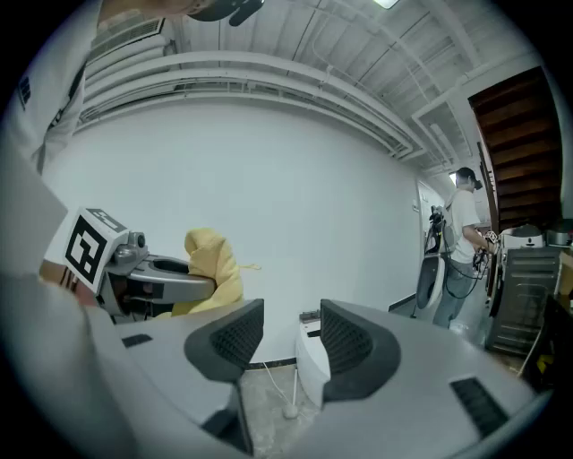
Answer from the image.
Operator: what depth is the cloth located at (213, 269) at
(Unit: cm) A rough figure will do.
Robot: 15
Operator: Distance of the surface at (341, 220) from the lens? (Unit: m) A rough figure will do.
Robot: 1.25
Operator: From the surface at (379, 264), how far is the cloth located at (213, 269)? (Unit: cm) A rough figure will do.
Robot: 171
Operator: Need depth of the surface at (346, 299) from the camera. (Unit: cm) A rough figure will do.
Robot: 121
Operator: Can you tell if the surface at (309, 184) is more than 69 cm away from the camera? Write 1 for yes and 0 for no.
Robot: 1
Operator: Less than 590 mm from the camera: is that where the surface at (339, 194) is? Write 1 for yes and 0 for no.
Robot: 0
